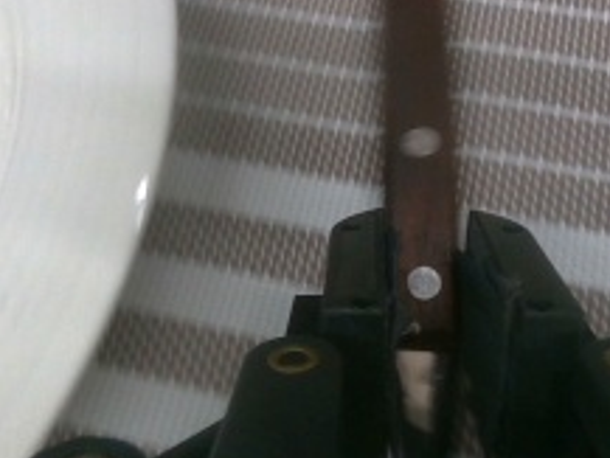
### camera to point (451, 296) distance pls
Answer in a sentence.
In camera coordinates, point (451, 296) has a depth of 8.5 cm.

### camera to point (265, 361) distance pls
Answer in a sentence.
In camera coordinates, point (265, 361) has a depth of 7.0 cm.

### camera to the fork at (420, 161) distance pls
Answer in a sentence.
In camera coordinates, the fork at (420, 161) has a depth of 9.1 cm.

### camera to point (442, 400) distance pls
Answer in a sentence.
In camera coordinates, point (442, 400) has a depth of 8.2 cm.

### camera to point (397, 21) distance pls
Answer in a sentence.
In camera coordinates, point (397, 21) has a depth of 11.3 cm.

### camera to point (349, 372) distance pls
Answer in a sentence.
In camera coordinates, point (349, 372) has a depth of 7.3 cm.

